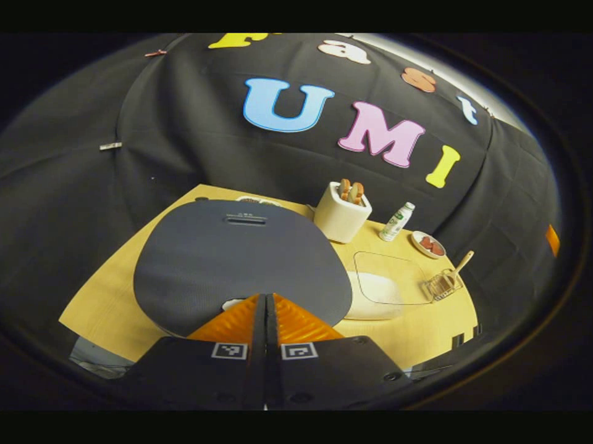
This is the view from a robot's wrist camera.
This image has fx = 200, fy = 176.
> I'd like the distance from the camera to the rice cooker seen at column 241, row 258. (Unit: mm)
175 millimetres
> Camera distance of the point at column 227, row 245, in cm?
18.4 centimetres
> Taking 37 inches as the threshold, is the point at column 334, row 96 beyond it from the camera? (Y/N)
N
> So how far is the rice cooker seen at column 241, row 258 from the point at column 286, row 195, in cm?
71.5 centimetres
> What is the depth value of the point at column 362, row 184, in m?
0.814 metres
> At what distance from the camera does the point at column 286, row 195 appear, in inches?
34.2 inches
